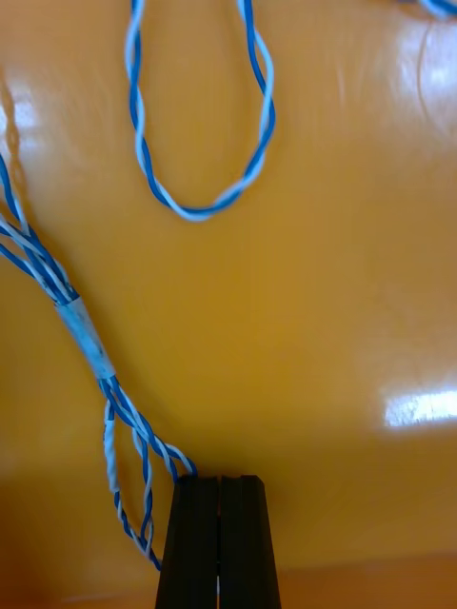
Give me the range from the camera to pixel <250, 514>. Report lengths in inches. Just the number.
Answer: 3.5
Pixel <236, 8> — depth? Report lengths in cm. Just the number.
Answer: 6.8
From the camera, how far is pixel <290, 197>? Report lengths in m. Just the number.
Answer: 0.080
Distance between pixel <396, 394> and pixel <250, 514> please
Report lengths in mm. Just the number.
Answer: 47
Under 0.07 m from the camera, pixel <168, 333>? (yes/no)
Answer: No
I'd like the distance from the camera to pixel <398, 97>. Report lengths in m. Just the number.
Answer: 0.074
